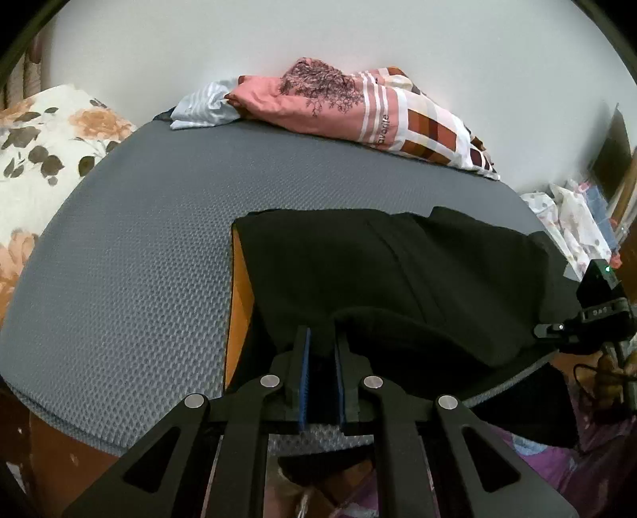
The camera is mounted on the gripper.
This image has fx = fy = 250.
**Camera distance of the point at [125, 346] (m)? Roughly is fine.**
About 0.14 metres

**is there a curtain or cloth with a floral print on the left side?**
yes, there is

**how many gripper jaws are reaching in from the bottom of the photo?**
there are two gripper jaws.

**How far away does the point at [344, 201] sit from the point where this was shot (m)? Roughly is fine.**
About 0.31 metres

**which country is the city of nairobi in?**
nairobi is in kenya.

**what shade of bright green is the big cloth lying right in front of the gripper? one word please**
black

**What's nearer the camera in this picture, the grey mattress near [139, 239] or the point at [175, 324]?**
The point at [175, 324]

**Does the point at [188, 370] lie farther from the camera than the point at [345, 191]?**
No

